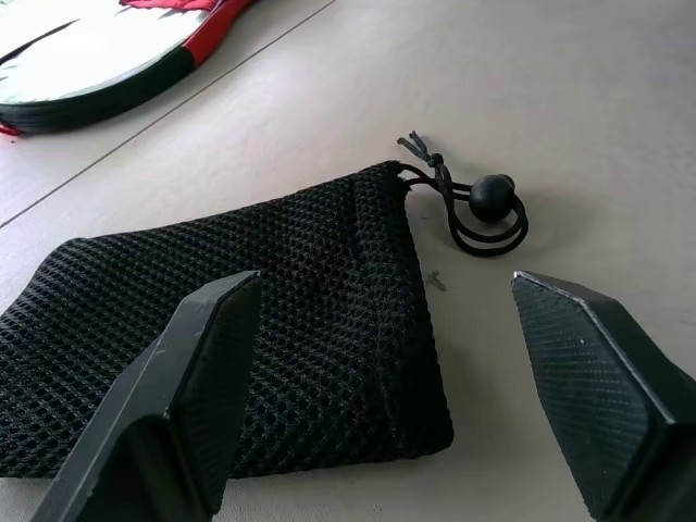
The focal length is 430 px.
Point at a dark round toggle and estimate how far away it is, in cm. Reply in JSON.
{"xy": [492, 200], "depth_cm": 15.3}
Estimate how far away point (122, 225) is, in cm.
20.5
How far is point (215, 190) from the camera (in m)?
0.208
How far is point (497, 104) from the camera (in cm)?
21.0
